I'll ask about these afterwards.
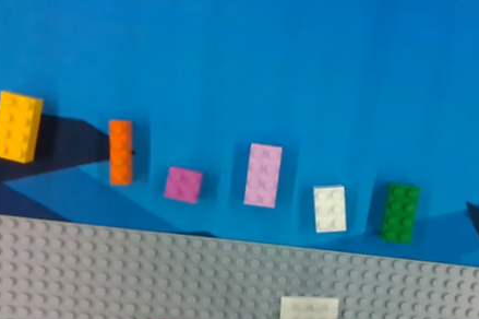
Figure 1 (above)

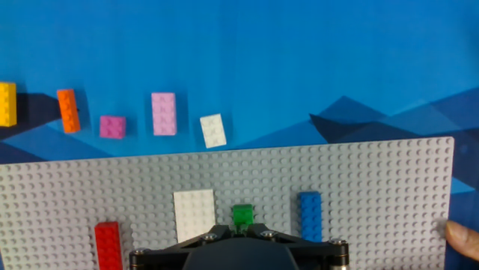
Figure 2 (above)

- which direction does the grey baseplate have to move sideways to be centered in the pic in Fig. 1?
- right
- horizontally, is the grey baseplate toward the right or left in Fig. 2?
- right
